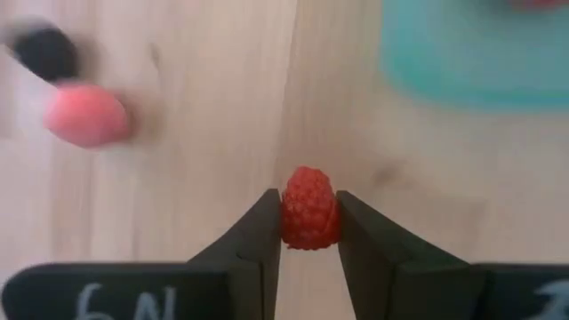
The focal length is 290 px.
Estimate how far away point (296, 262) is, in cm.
13.6
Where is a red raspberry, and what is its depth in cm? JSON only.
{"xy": [311, 216], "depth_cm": 9.2}
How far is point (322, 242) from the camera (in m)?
0.09
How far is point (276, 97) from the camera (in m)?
0.13
